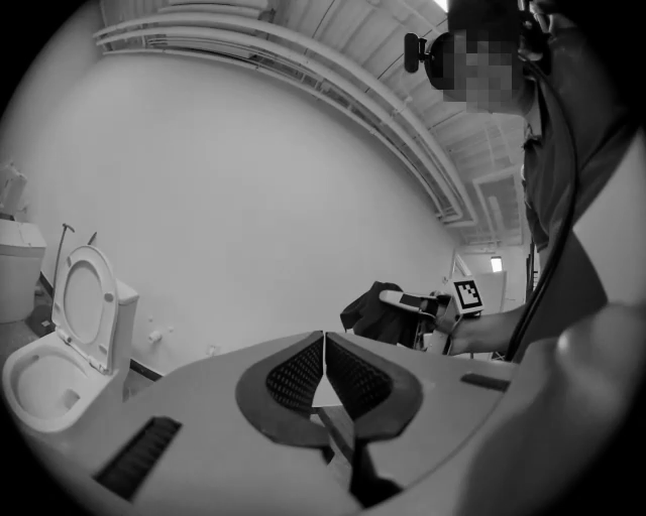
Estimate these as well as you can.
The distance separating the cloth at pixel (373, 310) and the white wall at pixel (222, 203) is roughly 96.7 cm.
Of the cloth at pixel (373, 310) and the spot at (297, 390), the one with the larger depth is the cloth at pixel (373, 310).
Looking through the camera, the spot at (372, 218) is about 126.1 cm away.
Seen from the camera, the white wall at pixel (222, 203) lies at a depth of 79.2 cm.
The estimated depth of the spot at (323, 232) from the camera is 105.4 cm.
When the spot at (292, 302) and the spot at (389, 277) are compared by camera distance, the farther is the spot at (389, 277).
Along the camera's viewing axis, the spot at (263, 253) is 88.6 cm out.
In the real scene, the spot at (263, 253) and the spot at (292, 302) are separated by 35.6 cm, point to point.
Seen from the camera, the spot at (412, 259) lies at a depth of 149.4 cm.
